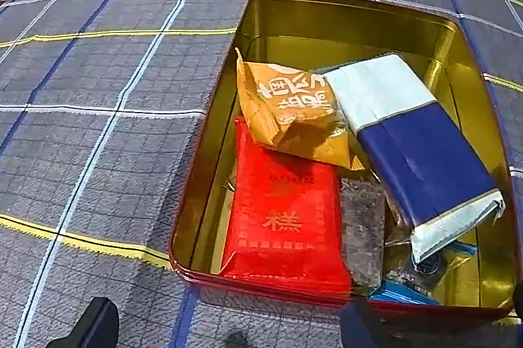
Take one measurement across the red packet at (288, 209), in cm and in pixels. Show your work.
Actual size ≈ 5.3 cm
Edge pixels: (232, 202), (341, 217)
Size in pixels = √((341 − 232)² + (217 − 202)²) = 110 px
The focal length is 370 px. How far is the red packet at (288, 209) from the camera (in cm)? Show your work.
Distance from the camera = focal length × actual size / size in pixels = 370 × 5.3 / 110 = 17.8 cm
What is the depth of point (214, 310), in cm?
19.7
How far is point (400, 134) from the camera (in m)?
0.17
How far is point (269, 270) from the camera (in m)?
0.16
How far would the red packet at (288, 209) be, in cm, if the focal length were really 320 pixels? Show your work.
Distance from the camera = focal length × actual size / size in pixels = 320 × 5.3 / 110 = 15.4 cm
